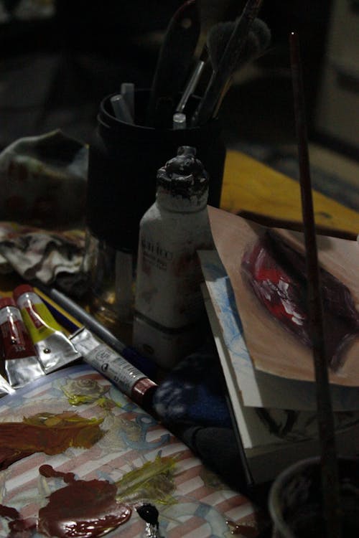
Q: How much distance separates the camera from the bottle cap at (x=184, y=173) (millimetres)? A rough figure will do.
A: 653 mm.
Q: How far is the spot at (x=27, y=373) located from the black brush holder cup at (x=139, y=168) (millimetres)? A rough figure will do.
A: 153 mm.
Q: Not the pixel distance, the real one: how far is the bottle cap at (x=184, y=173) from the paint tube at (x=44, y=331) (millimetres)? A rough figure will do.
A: 158 mm.
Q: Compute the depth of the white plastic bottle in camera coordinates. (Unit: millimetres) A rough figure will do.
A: 675 mm.
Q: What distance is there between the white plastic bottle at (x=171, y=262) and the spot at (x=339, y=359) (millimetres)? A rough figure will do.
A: 129 mm.
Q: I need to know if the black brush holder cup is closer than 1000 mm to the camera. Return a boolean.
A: True
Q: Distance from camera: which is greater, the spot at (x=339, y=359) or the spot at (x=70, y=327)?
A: The spot at (x=70, y=327).
